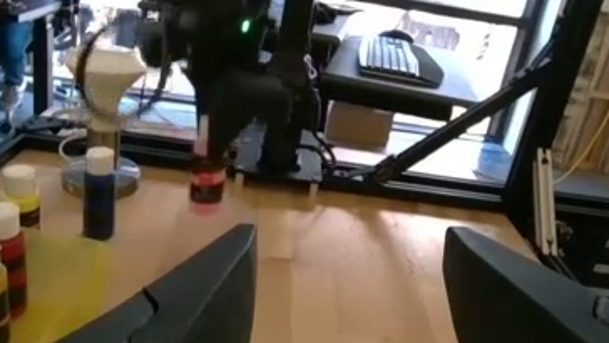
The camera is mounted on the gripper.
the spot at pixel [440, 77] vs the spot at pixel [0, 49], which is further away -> The spot at pixel [0, 49]
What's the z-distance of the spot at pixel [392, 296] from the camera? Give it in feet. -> Approx. 1.9 ft
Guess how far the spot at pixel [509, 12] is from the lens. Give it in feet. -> Approx. 11.3 ft
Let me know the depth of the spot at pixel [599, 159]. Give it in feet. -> Approx. 11.6 ft
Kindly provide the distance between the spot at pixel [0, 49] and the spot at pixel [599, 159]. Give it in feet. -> Approx. 11.5 ft
